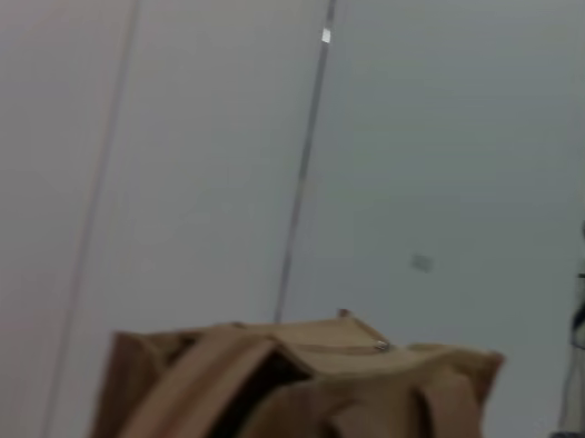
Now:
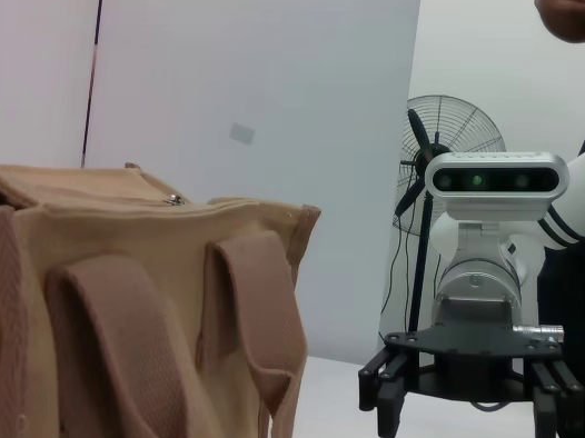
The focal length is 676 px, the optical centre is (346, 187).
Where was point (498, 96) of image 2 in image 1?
out of view
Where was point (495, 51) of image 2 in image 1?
out of view
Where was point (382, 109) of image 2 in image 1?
[554, 241]
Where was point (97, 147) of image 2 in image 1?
[295, 276]
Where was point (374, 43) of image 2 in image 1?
[544, 180]
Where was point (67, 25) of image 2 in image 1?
[276, 174]
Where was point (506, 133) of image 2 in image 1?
out of view
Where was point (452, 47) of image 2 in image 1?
out of view
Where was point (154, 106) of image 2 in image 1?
[343, 239]
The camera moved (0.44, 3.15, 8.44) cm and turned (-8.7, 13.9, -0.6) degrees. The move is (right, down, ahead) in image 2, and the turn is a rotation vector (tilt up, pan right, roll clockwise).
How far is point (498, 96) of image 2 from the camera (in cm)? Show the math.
Same point in image 1: out of view, so can't triangulate
Estimated depth ≈ 232.7 cm
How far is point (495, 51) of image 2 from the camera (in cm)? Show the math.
Same point in image 1: out of view, so can't triangulate
Estimated depth ≈ 232.3 cm
